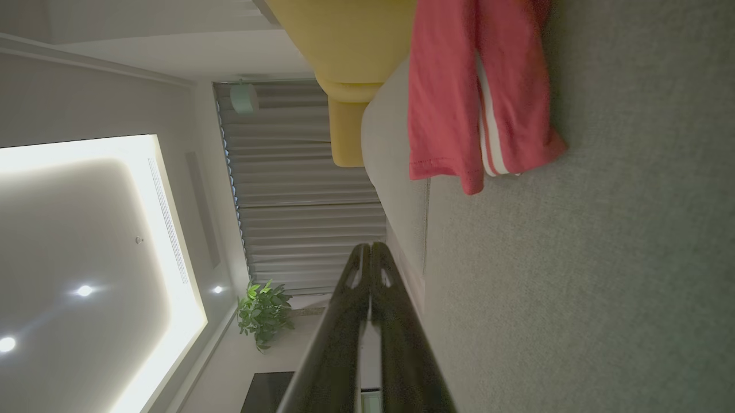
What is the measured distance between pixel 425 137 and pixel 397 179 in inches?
19.23

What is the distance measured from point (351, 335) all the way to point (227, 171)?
3.823 m

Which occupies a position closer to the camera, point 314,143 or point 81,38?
point 81,38

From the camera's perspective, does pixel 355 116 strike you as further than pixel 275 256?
No

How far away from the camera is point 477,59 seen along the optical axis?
164 mm

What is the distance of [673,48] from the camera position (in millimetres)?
93

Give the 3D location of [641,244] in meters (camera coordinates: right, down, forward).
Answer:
(0.110, 0.006, 0.110)

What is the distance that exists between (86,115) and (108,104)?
23.9cm

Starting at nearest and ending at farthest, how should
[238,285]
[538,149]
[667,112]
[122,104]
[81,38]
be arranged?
[667,112], [538,149], [81,38], [122,104], [238,285]

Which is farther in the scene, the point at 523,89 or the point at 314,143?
the point at 314,143

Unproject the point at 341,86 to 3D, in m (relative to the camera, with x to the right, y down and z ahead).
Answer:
(-0.150, -0.799, 1.577)

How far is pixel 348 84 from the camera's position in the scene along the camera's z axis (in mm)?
1511

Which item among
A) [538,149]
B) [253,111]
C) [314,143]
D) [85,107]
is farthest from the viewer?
[314,143]

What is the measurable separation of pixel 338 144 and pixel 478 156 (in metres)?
2.720

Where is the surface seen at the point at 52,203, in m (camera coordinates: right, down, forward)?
(-1.772, -0.147, 1.504)

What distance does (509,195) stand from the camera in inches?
7.60

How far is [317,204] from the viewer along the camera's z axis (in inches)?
150.29

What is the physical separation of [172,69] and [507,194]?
309.4cm

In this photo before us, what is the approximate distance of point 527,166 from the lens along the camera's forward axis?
15.3cm

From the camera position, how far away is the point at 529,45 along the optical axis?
5.45 inches

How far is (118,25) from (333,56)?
5.026 ft

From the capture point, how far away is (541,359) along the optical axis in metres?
0.169

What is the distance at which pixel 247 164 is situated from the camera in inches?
139.38
